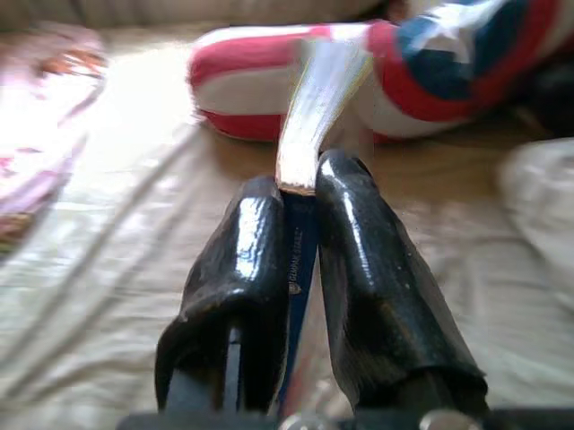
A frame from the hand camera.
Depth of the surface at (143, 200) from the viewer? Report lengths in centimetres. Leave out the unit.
61.8
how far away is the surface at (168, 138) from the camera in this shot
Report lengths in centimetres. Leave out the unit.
73.7
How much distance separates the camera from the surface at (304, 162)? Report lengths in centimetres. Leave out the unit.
8.9
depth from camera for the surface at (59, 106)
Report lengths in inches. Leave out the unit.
30.3
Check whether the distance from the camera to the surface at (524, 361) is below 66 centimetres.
Yes.
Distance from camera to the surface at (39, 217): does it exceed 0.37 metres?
Yes.
